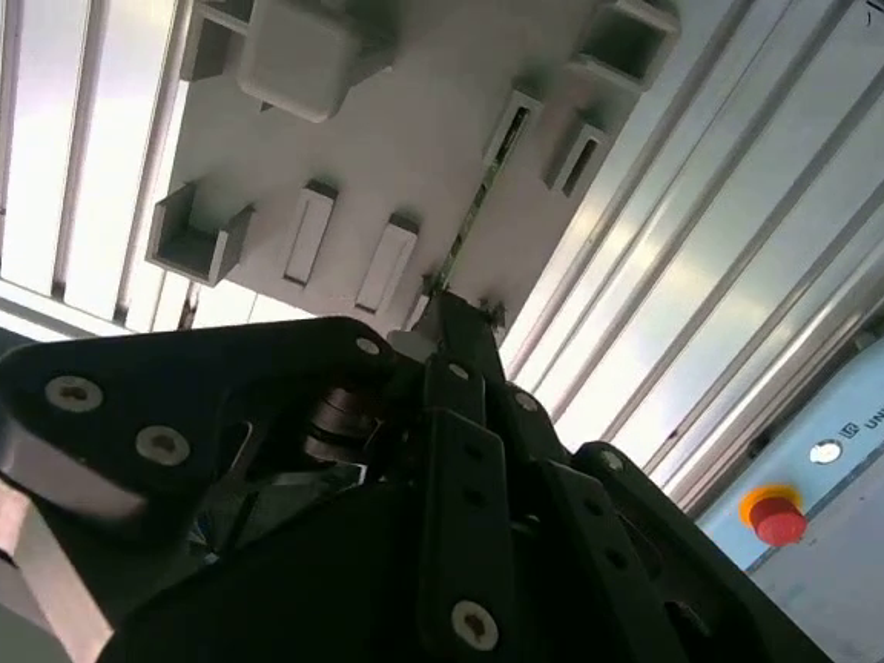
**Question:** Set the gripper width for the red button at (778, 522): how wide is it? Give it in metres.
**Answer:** about 0.034 metres

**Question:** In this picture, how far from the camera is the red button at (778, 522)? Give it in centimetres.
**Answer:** about 35.9 centimetres

